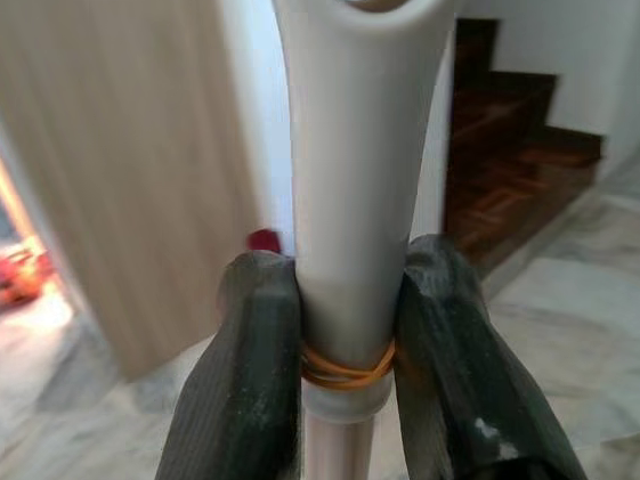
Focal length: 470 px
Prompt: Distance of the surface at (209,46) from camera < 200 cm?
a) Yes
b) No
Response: a

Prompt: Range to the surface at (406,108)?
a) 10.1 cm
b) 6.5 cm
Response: b

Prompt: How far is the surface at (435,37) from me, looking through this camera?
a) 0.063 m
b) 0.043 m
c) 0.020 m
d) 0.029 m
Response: a

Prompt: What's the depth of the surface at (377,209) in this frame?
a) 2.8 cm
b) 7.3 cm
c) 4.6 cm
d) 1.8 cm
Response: b

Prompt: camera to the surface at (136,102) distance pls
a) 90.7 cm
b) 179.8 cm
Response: a

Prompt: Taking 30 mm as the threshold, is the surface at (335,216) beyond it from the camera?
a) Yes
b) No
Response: a

